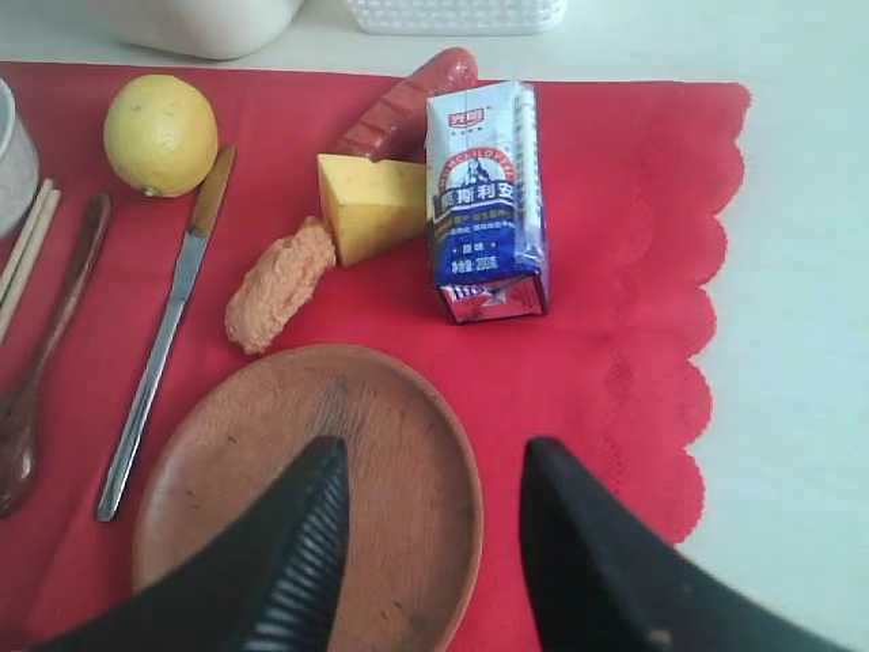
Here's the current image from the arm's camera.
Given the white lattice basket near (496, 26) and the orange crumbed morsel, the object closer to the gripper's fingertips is the orange crumbed morsel.
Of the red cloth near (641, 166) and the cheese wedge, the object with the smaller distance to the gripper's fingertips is the cheese wedge.
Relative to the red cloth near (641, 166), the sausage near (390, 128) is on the left in the image.
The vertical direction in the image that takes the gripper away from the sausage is down.
